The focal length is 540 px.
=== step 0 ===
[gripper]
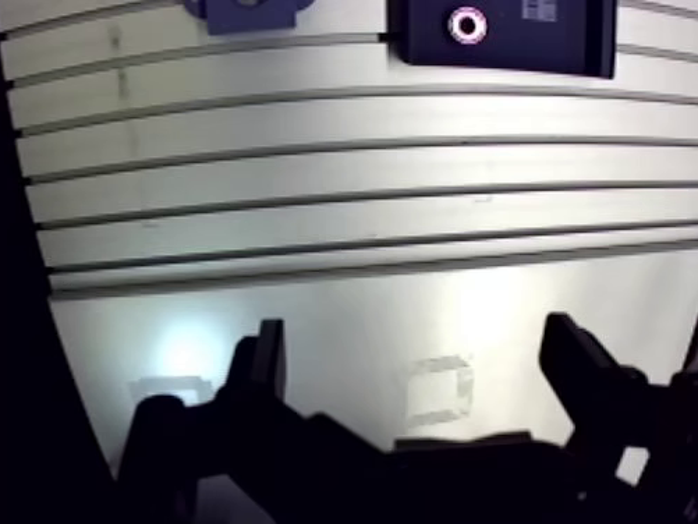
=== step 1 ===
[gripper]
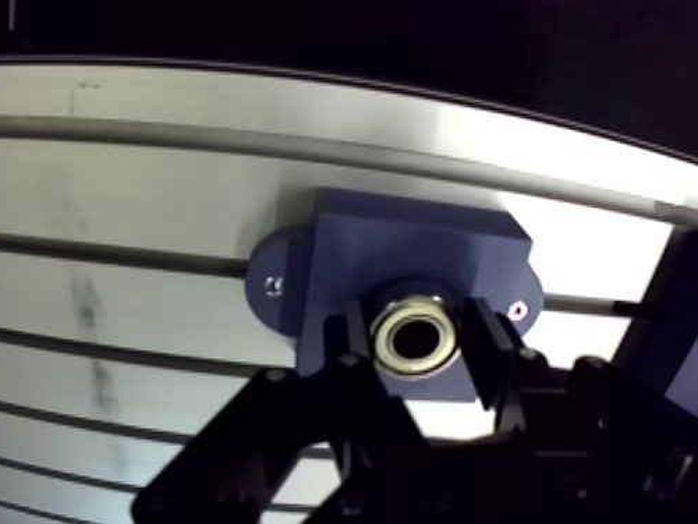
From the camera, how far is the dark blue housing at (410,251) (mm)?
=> 175 mm.
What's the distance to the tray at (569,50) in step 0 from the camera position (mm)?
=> Estimated at 461 mm.
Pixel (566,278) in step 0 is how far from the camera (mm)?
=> I'd say 564 mm.
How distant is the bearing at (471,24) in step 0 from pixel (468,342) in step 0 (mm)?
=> About 335 mm.
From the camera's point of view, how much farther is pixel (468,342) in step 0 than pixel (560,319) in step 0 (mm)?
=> My estimate is 423 mm.
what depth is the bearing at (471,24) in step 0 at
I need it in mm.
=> Roughly 441 mm.
